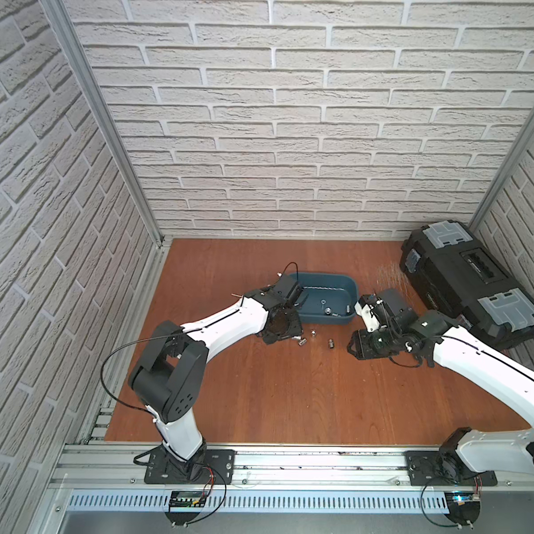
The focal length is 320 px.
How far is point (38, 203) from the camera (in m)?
0.679
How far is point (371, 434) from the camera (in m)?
0.808
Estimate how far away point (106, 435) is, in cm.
80.1
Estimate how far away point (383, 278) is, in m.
1.118
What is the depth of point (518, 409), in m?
0.464
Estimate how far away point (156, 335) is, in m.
0.490
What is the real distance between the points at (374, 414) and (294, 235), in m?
0.697
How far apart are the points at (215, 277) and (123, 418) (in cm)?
48.9
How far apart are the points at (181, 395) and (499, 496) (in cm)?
74.9
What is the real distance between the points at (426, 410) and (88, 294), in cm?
94.2
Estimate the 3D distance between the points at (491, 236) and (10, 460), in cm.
141.6
